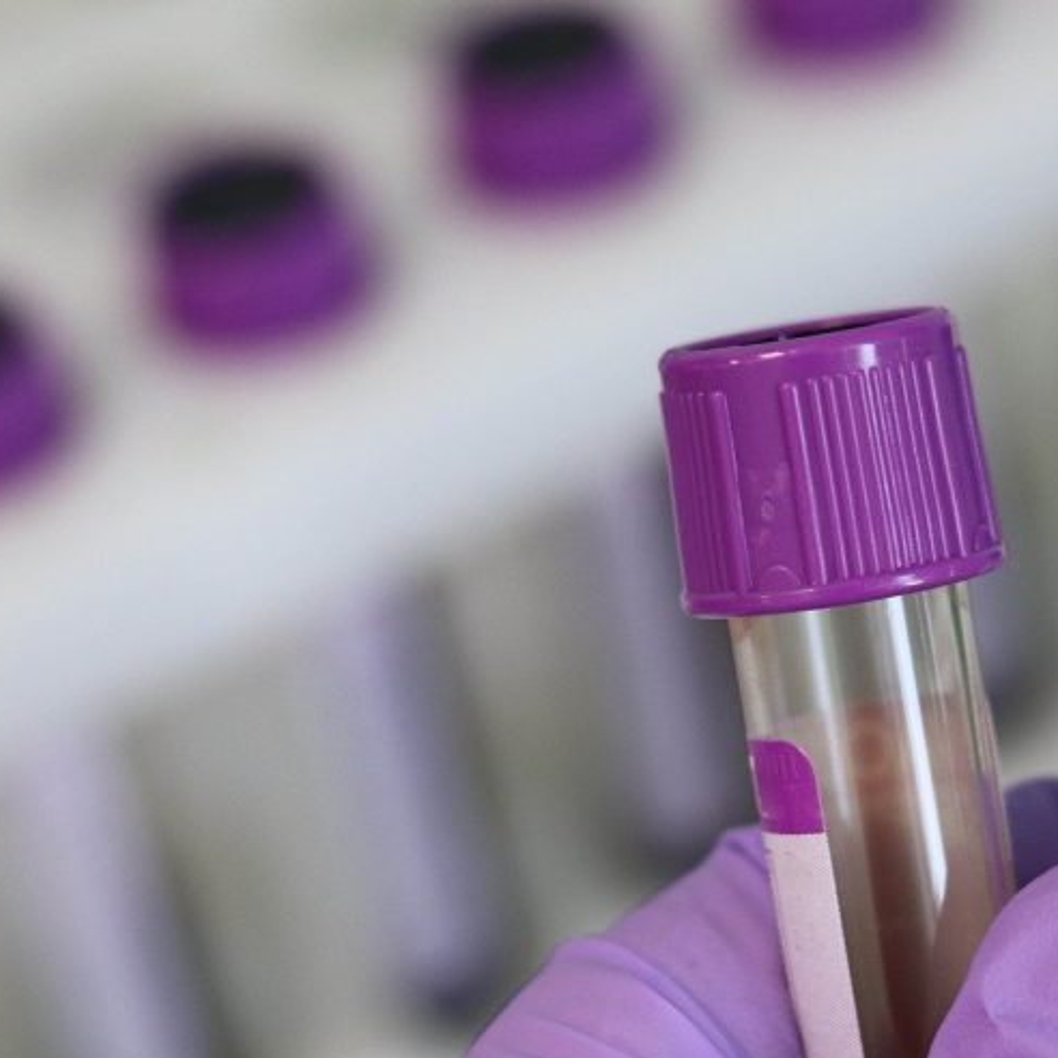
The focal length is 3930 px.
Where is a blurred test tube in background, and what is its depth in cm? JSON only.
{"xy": [63, 790], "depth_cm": 29.1}
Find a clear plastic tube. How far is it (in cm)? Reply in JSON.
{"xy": [876, 846], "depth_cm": 20.6}
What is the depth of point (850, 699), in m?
0.203
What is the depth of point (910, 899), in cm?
20.8
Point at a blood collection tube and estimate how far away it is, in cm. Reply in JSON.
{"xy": [850, 678], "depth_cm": 20.3}
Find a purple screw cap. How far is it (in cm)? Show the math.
Location: (828, 465)
Endpoints: (674, 491), (977, 437)
Span in the image = √((977 − 674)² + (491 − 437)²) = 308 px
Physical span ≈ 1.5 cm
Distance = focal length × physical span / span in the image = 3930 × 1.5 / 308 = 19.1 cm
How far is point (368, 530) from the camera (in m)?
0.283
